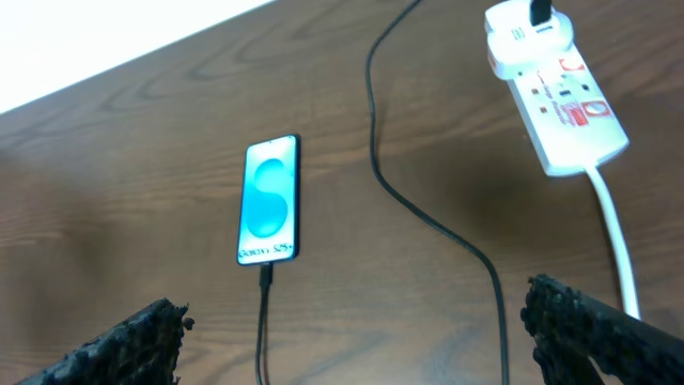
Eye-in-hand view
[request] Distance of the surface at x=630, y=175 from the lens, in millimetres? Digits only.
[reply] 293
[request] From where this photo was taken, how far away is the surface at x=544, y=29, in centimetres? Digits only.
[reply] 31.2
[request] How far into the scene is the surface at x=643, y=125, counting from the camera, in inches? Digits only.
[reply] 12.0
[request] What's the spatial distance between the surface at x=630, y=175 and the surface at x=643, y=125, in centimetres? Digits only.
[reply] 5.2
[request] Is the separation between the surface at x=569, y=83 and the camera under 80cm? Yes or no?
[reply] yes
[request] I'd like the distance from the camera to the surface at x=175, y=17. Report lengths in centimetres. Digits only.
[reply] 59.6
